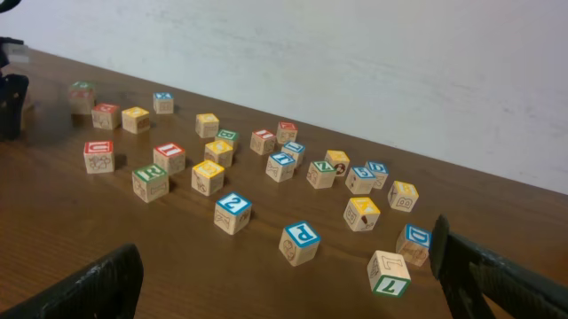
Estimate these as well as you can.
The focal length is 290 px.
Query: Is it correct to say that the plain-sided cube at (387, 271) sits nearer to the camera than the yellow-faced cube at (403, 193)?
(A) yes
(B) no
Result: (A) yes
Query: If a level laser beam moves upward across the image from its bottom, which of the yellow-faced cube at (403, 193) or the plain-sided cube at (387, 271) does it cross first?
(A) the yellow-faced cube
(B) the plain-sided cube
Result: (B) the plain-sided cube
Query: After rotating the image 180 degrees, would the plain-sided cube at (387, 271) be shown lower than the yellow-faced cube at (403, 193)?
(A) no
(B) yes
Result: (A) no
